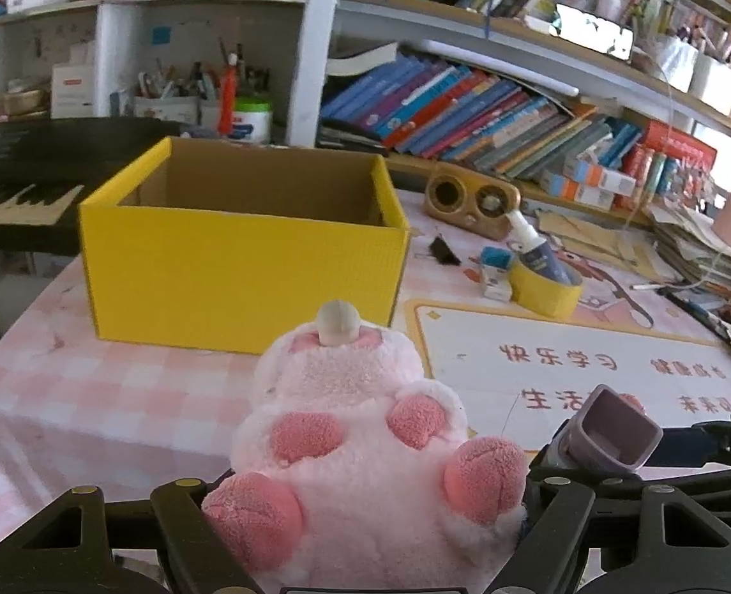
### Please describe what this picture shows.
A gripper holds a pink plush toy above a checked table bearing a yellow box, with shelves of books and stationery in the background.

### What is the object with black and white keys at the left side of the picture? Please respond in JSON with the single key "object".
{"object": "piano keyboard"}

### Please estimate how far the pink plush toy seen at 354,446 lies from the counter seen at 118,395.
about 0.270 m

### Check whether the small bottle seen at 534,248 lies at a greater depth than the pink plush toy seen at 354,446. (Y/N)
Y

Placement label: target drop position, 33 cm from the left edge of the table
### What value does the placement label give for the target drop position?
33 cm

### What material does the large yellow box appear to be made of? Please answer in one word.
Cardboard

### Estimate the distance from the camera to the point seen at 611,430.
about 0.175 m

